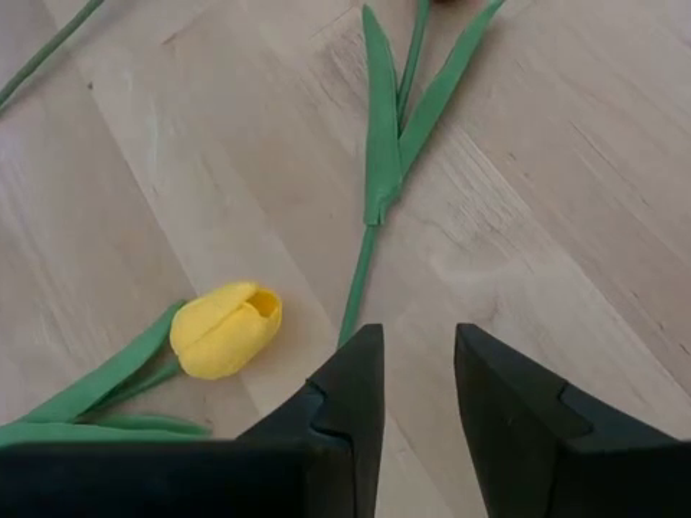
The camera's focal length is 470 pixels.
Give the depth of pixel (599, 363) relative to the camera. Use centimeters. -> 16.6 cm.
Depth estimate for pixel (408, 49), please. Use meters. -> 0.218 m.
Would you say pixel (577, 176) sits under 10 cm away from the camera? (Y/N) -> N.
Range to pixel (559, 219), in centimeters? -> 18.3 cm.
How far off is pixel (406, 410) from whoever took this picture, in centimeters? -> 18.1 cm.
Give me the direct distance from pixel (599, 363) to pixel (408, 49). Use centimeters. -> 16.1 cm.
